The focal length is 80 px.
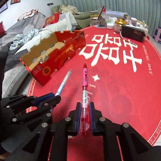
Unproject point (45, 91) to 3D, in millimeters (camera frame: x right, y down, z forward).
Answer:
(-127, 40, 256)

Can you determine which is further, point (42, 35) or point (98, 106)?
point (42, 35)

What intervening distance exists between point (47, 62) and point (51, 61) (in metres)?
0.01

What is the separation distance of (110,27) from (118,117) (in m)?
0.64

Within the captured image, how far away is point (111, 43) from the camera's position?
356mm

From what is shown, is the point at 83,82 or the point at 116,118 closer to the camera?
the point at 83,82

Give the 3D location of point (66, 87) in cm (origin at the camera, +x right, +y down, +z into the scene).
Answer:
(-4.7, 2.3, 24.8)

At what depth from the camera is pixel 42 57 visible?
410mm

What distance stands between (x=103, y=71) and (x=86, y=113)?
177 mm

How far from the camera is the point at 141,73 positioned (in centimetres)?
21.7

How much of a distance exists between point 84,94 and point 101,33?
50.8cm

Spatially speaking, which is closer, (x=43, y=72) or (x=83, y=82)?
(x=83, y=82)

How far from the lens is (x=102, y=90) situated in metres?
0.22

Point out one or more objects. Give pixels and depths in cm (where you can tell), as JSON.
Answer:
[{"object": "blue pen", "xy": [64, 80], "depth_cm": 18.0}, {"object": "red pen", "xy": [84, 86], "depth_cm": 13.5}, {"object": "purple stool", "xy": [160, 34]}]

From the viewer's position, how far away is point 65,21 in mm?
1139

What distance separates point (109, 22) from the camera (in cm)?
48.6

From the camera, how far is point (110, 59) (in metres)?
0.28

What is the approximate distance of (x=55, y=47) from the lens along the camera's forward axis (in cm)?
43.7
